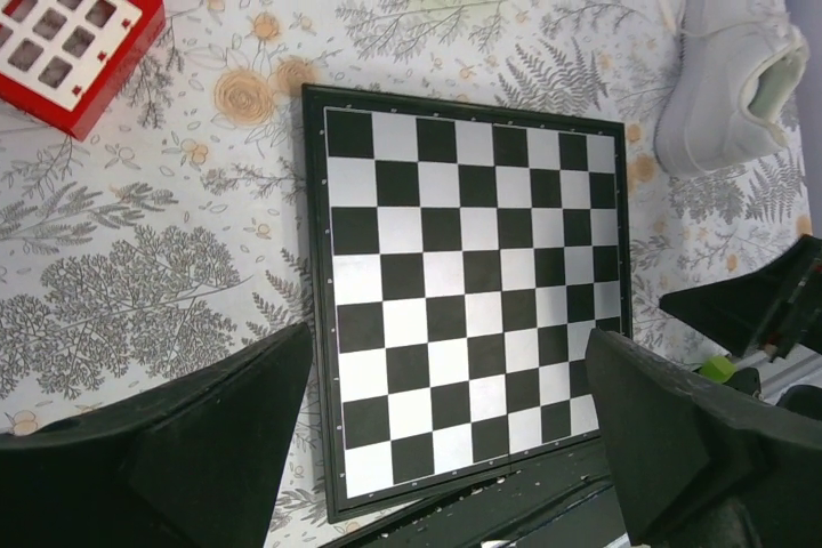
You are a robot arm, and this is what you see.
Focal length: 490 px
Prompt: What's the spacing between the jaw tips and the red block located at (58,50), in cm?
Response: 28.8 centimetres

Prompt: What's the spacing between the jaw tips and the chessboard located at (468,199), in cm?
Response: 27.2 centimetres

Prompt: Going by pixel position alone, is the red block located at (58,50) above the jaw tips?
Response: yes

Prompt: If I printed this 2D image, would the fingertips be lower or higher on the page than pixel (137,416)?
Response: higher

